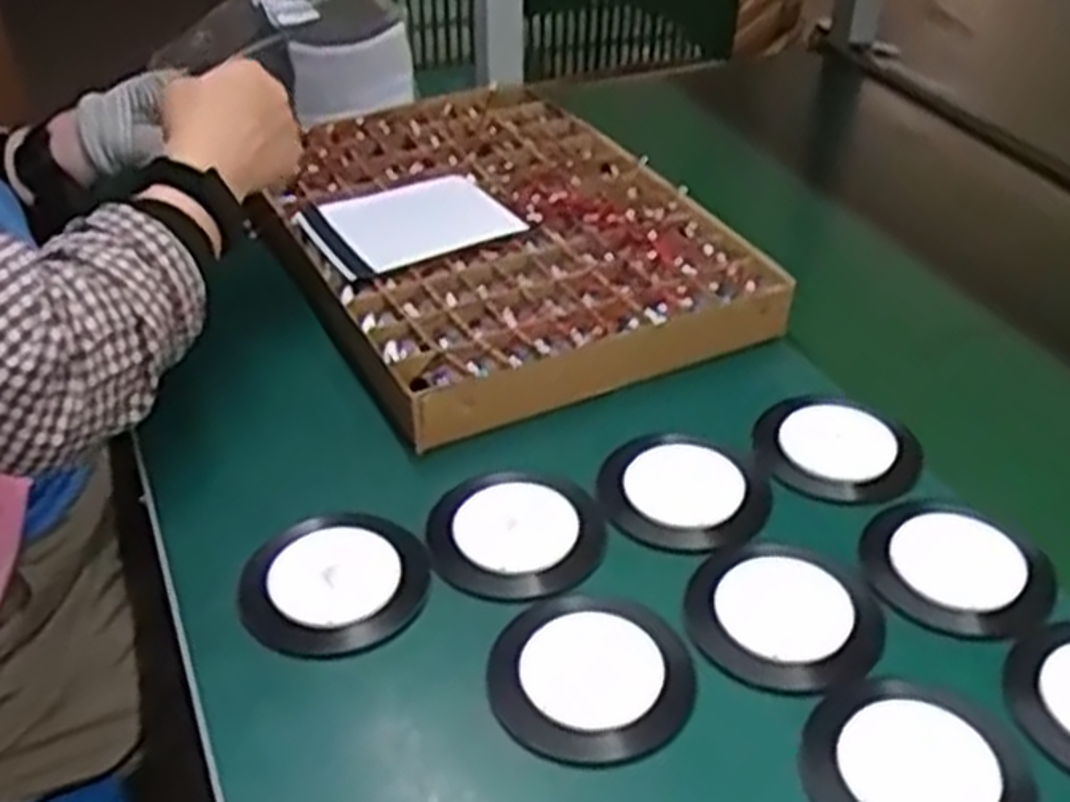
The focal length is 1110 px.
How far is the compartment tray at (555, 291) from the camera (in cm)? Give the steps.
Edges: (371, 394), (777, 262)
Actual span ≈ 33.1 cm
Apparent span = sqrt((777 - 371)^2 + (394 - 262)^2) = 427 px
Depth = focal length * actual span / apparent span = 1110 * 33.1 / 427 = 86.0 cm
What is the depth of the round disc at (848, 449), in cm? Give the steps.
Edges: (756, 420), (915, 483)
Actual span ≈ 10.7 cm
Apparent span = sqrt((915 - 756)^2 + (483 - 420)^2) = 171 px
Depth = focal length * actual span / apparent span = 1110 * 10.7 / 171 = 69.5 cm
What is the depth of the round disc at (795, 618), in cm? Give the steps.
Edges: (684, 621), (885, 621)
Actual span ≈ 10.4 cm
Apparent span = 885 - 684 = 201 px
Depth = focal length * actual span / apparent span = 1110 * 10.4 / 201 = 57.4 cm
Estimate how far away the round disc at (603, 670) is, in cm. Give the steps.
Edges: (486, 680), (696, 680)
Actual span ≈ 10.4 cm
Apparent span = 696 - 486 = 210 px
Depth = focal length * actual span / apparent span = 1110 * 10.4 / 210 = 55.0 cm
